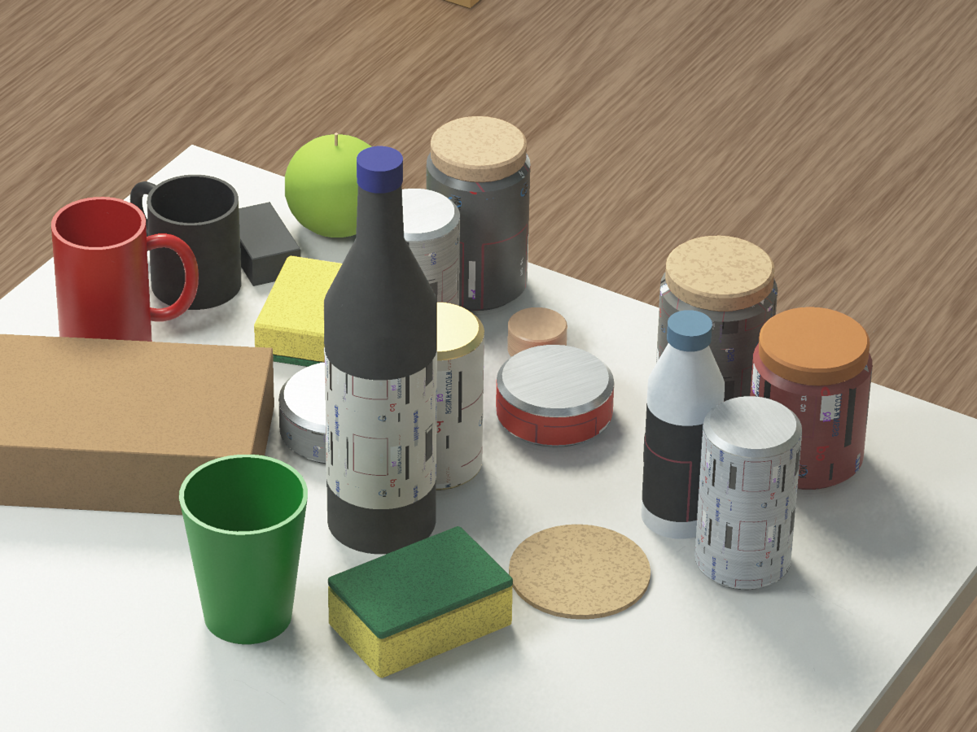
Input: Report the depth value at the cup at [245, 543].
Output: 2.27 m
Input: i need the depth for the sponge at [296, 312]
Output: 2.59 m
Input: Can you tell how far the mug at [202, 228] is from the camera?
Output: 2.60 m
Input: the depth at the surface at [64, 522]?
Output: 2.44 m
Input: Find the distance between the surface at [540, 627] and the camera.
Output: 2.36 m
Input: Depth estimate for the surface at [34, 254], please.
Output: 3.84 m
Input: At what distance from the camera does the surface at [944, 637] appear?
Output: 2.39 m
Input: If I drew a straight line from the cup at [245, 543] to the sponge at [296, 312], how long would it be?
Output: 0.35 m
